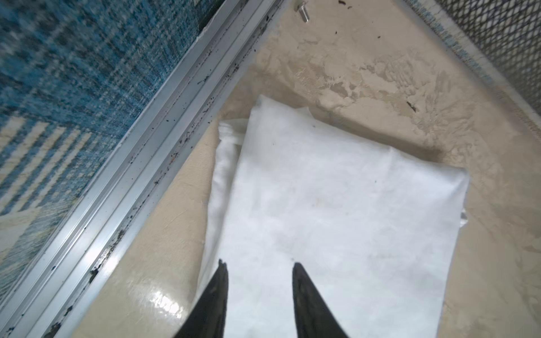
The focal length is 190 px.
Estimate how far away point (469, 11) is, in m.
0.194
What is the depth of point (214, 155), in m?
0.170
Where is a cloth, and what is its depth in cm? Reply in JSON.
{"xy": [320, 197], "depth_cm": 16.4}
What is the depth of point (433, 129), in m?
0.211
